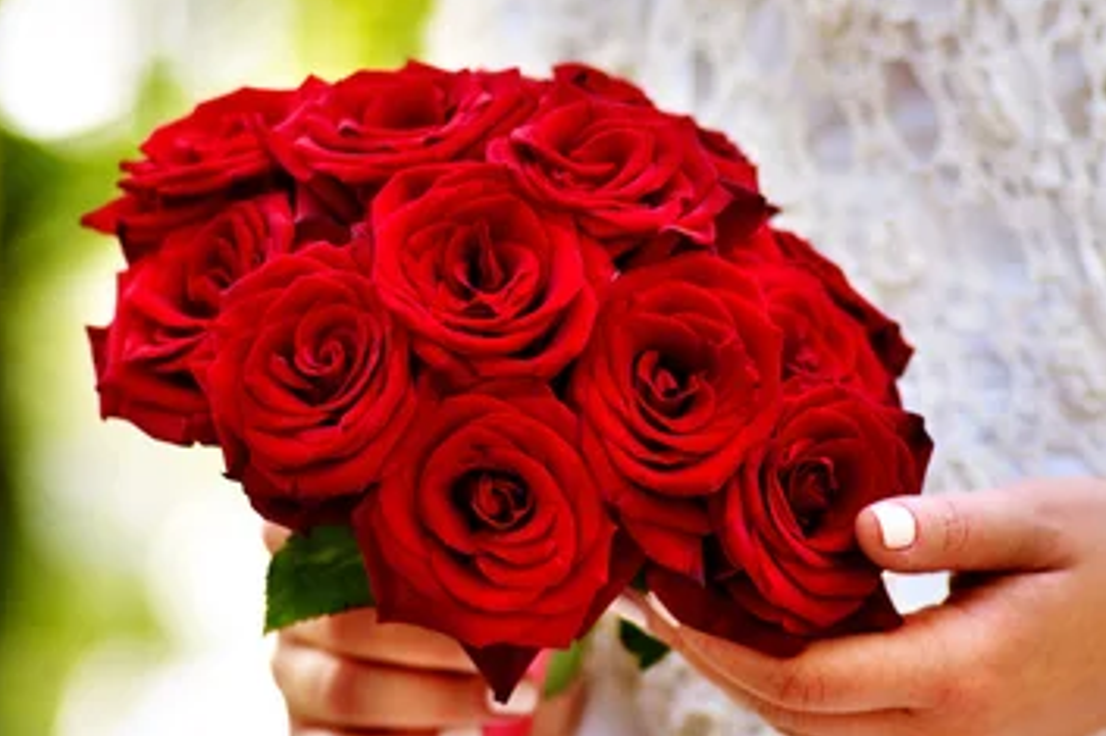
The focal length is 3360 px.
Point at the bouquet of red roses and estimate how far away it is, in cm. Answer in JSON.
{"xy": [502, 402], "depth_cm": 87.3}
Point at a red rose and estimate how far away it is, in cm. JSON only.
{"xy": [678, 396], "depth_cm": 88.6}
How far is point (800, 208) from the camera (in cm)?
113.2
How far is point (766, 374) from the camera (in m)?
0.887
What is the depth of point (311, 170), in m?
0.930
